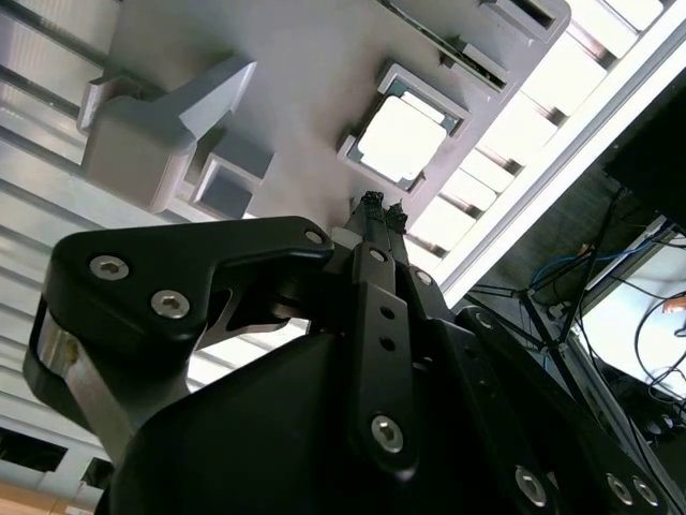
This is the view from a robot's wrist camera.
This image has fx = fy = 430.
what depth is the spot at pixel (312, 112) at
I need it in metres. 0.262
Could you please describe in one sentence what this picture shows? A black robotic gripper with silver screws reaches over a grey plate that has raised holders and a bright square piece in a recess, with a ribbed light surface around it and cables in the background.
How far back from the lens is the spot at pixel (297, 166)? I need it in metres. 0.282
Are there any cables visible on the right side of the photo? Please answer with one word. Yes
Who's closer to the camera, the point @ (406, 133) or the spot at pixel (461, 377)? spot at pixel (461, 377)
